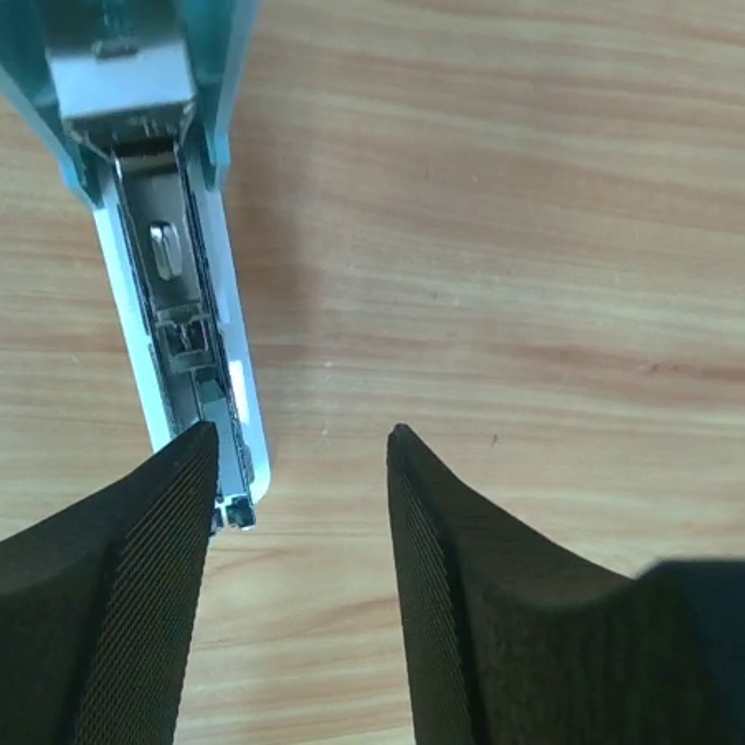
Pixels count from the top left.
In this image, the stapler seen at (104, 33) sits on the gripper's left.
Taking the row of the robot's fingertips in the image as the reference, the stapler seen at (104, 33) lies above it.
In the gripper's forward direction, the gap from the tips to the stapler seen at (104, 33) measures 0.3 inches.
